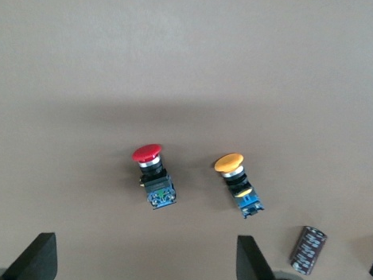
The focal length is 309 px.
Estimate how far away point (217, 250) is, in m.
0.44
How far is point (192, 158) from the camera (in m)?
0.41
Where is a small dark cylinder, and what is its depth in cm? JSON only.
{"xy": [308, 250], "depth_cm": 42.4}
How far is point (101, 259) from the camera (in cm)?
43.5
